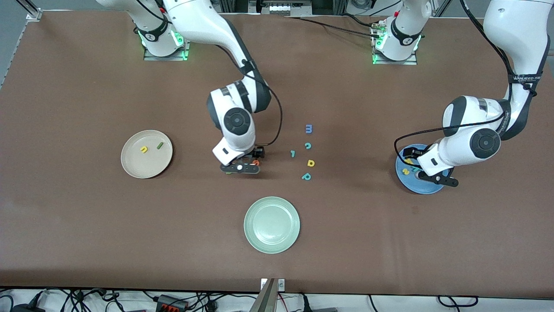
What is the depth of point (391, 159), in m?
1.113
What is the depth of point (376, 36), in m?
1.280
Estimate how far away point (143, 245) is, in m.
1.008
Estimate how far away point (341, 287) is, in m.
0.966
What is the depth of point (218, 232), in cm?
102.0
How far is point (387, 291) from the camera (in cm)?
95.6
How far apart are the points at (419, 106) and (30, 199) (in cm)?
157.3
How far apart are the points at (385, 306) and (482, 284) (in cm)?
34.7
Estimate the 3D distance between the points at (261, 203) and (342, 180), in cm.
32.2
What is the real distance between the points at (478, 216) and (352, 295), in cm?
55.2
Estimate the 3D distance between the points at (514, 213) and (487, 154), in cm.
58.7
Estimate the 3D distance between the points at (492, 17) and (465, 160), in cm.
32.5
